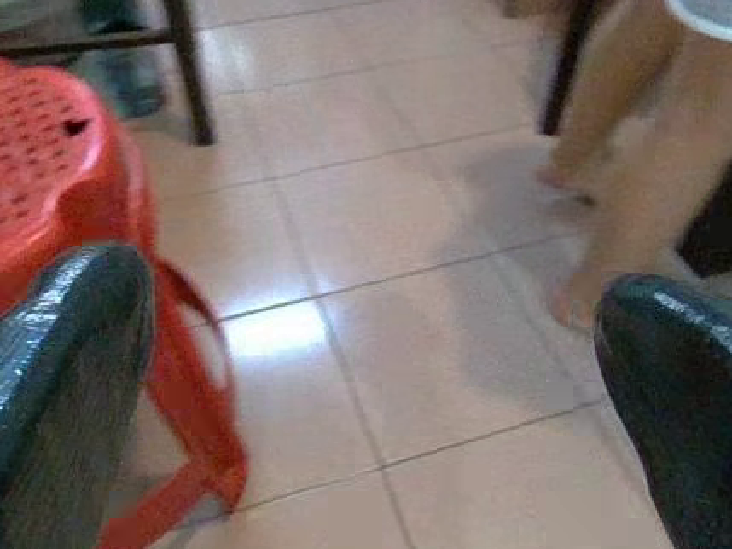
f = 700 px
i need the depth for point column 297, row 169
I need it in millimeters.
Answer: That's 1183 millimeters.
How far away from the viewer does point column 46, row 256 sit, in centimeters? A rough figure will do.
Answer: Roughly 47 centimeters.
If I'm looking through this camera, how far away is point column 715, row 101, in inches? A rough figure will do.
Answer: About 27 inches.
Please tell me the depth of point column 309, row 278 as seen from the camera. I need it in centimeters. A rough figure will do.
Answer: About 103 centimeters from the camera.
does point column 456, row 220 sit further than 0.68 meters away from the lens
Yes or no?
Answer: yes
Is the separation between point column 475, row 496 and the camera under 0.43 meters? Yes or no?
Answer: no
